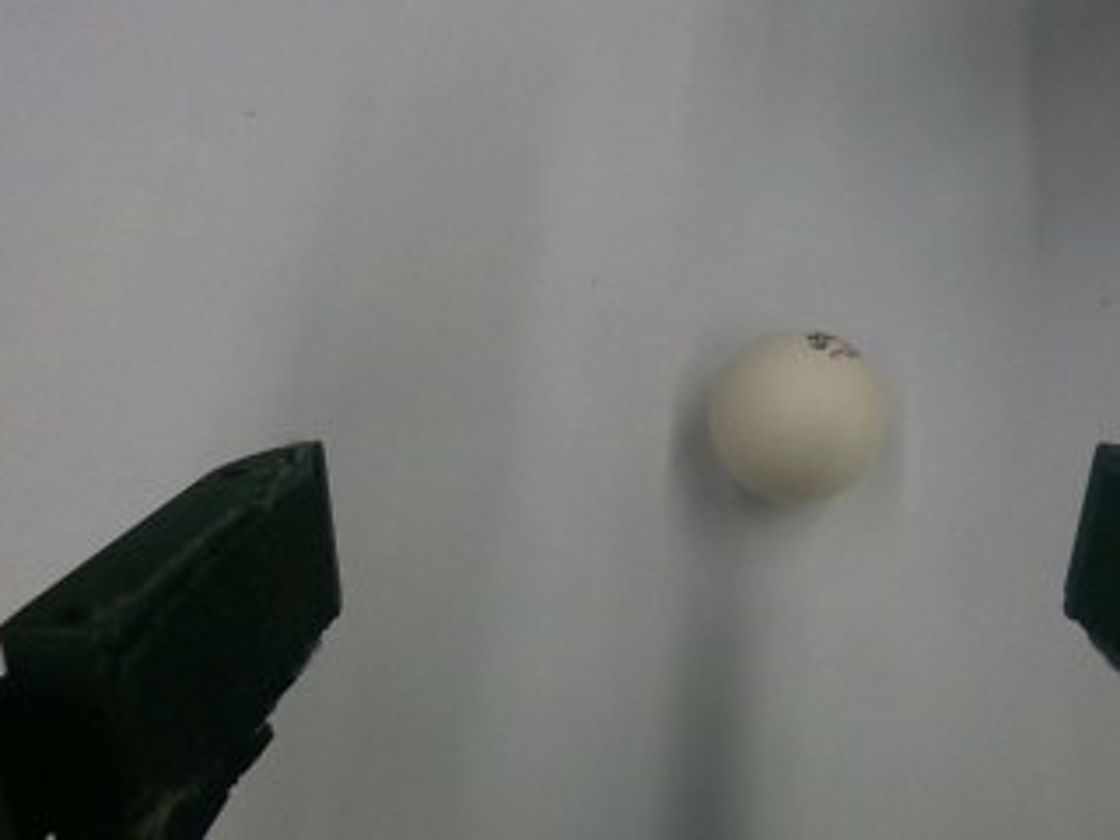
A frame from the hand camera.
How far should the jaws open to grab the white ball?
About 3.8 centimeters.
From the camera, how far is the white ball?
About 15.9 centimeters.
